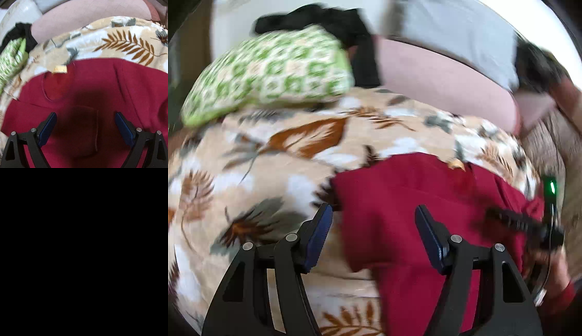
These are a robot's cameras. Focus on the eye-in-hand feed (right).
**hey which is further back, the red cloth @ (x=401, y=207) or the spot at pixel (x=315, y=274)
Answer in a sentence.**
The farther one is the red cloth @ (x=401, y=207).

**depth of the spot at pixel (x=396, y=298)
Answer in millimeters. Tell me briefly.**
Roughly 140 millimeters.

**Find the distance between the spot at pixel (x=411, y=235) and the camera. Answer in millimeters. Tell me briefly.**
Around 182 millimeters.

